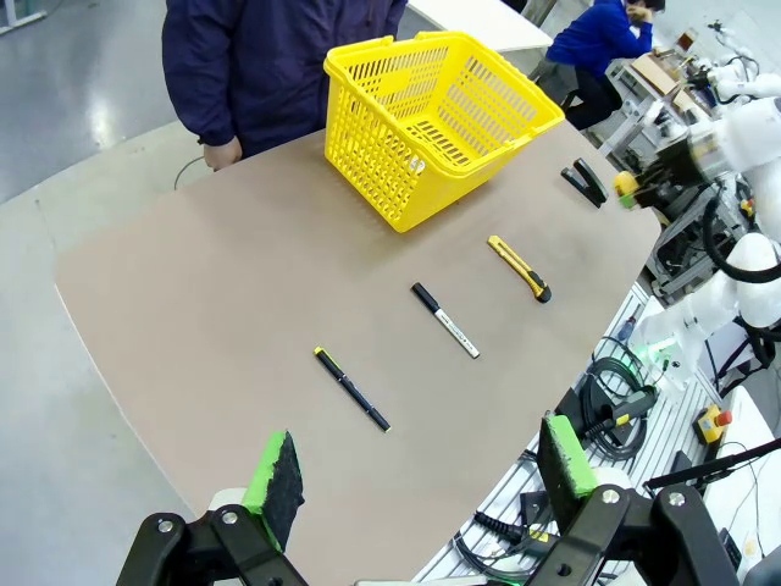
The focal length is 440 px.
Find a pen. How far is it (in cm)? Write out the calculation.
Location: (352, 390)
Endpoints: (315, 348), (387, 430)
Apparent size = sqrt((387 - 315)^2 + (430 - 348)^2) = 109 px
Actual size: about 13.3 cm
Depth = focal length * actual size / apparent size = 440 * 13.3 / 109 = 53.7 cm
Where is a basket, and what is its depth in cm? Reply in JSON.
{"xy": [439, 111], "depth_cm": 81.7}
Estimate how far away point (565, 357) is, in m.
0.682
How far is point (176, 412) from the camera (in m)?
0.450
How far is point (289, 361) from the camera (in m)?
0.525
